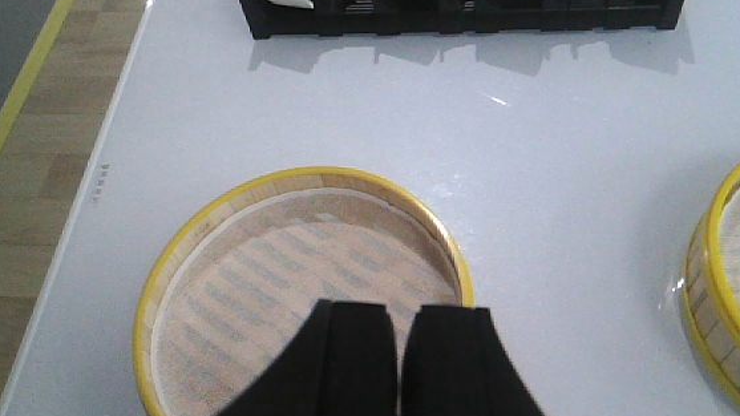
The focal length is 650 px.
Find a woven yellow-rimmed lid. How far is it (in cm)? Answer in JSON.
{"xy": [296, 237], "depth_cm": 49.1}
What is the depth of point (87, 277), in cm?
52.1
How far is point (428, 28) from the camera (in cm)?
62.6
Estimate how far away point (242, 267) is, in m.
0.482
